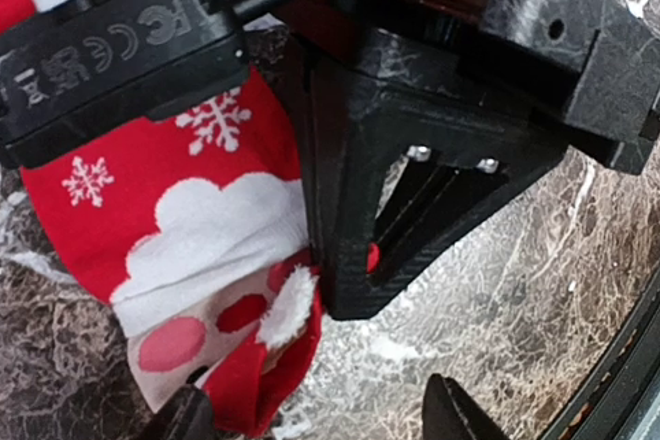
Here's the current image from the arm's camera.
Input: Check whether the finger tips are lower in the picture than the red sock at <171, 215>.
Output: yes
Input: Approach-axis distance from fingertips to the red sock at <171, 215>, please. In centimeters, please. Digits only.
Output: 5.3
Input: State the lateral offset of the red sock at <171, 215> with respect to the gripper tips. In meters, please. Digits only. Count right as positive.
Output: -0.042
